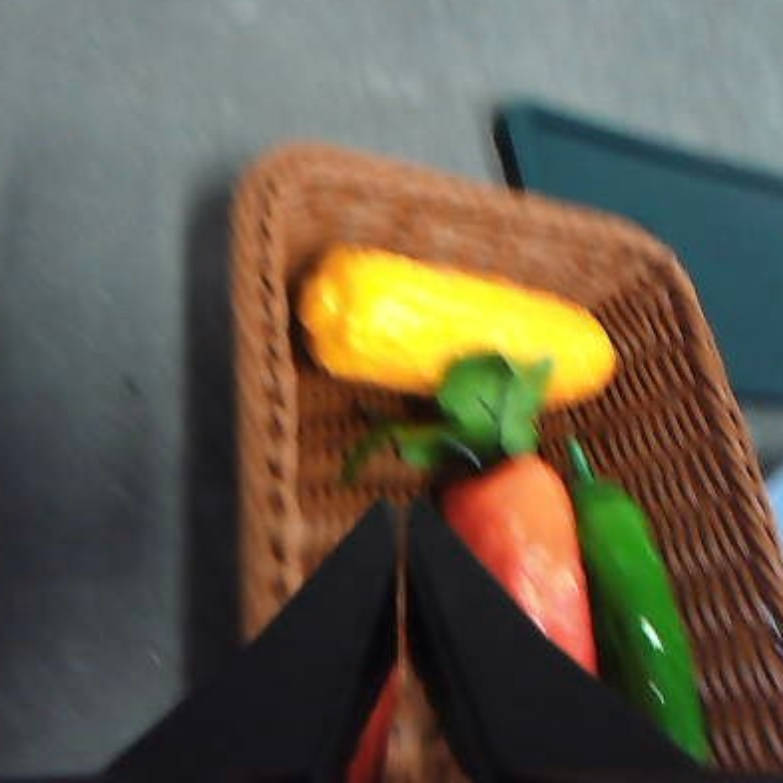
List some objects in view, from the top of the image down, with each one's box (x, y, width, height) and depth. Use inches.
yellow corn: [299, 245, 317, 161]; 11.4 in
green chili pepper: [568, 438, 141, 323]; 11.8 in

